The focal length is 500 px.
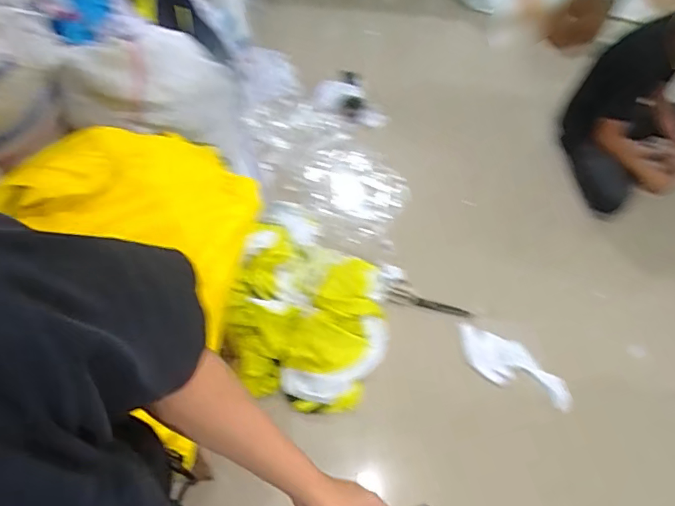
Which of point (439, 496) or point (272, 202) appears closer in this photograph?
point (439, 496)

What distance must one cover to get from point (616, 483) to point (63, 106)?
1813mm

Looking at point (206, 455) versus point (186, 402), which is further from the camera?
point (206, 455)

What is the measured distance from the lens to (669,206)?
2.126 m

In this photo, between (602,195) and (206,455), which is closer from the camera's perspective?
(206,455)

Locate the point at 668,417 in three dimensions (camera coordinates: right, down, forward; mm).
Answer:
(1065, 532, 1604)

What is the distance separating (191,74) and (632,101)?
179.7 centimetres

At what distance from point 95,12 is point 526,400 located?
5.190ft

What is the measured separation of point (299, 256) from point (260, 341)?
30.1 cm

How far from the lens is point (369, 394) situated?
5.576 feet

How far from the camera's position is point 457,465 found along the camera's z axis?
1617mm

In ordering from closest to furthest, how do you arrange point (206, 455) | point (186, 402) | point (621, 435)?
1. point (186, 402)
2. point (206, 455)
3. point (621, 435)

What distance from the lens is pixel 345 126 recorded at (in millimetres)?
2181

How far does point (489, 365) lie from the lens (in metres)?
1.614

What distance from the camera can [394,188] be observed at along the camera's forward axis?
1.991m

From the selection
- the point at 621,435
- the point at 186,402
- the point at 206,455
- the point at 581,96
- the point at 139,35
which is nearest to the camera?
the point at 186,402

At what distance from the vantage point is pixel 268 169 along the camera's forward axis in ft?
6.783

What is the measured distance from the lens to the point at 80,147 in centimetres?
88.3

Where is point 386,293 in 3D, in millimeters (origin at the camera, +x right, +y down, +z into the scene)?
(165, 138, 1700)

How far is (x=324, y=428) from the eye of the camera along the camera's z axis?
169.4 cm

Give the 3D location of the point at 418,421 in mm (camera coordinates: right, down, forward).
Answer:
(272, 563, 1668)

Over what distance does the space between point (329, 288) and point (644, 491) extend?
1115 millimetres

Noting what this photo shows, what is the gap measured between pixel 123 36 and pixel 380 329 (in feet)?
3.436
